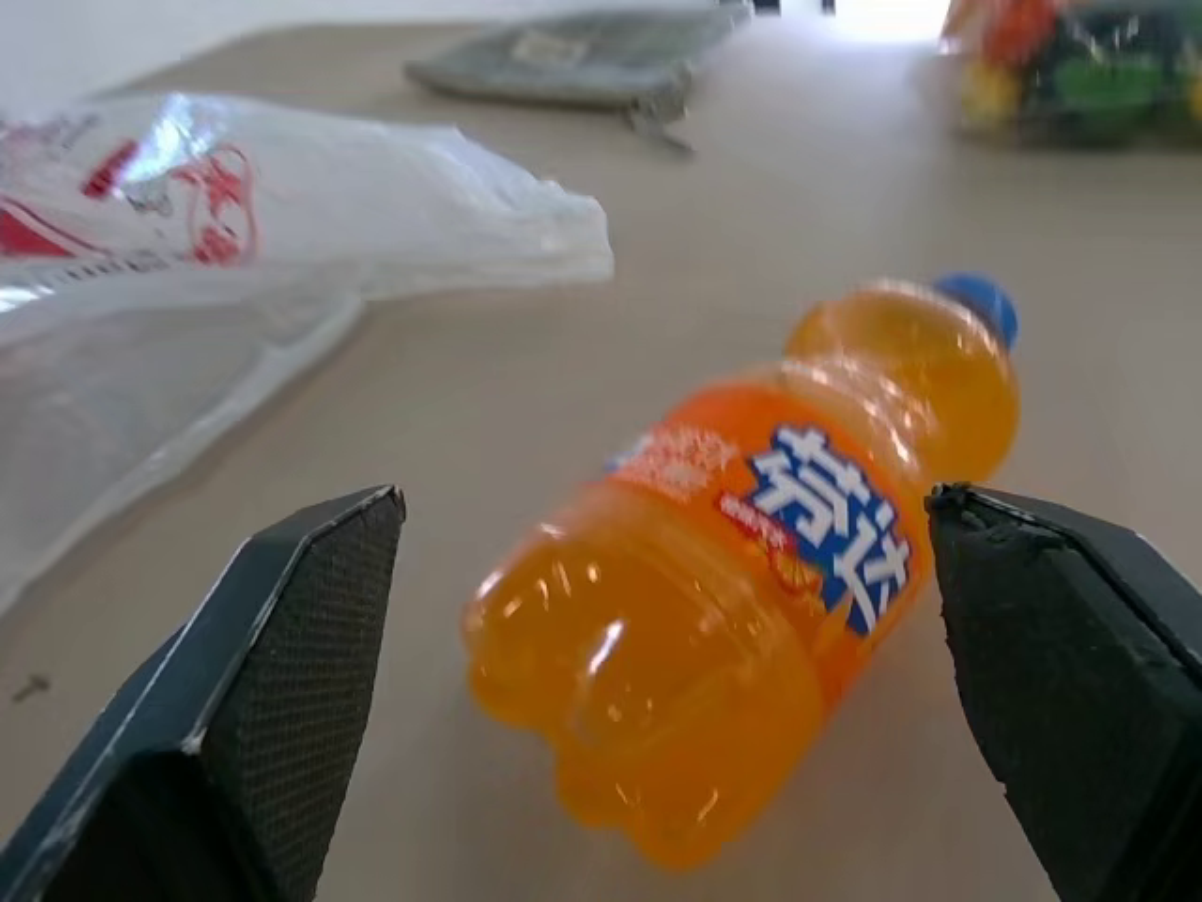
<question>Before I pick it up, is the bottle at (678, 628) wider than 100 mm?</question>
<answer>no</answer>
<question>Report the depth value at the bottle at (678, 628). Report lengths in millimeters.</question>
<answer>Its depth is about 110 mm.</answer>
